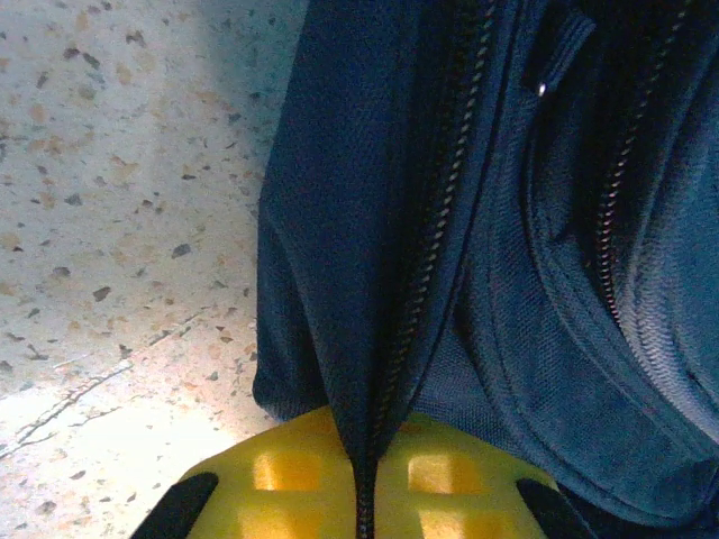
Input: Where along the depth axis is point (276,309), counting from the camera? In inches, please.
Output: About 3.9 in.
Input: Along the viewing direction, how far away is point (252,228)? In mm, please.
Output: About 110 mm.
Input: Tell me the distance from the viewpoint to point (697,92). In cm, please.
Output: About 9.5 cm.
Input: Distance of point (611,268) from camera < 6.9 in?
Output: Yes.
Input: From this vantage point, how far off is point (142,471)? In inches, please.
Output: About 4.4 in.
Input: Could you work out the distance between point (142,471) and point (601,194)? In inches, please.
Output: About 5.4 in.
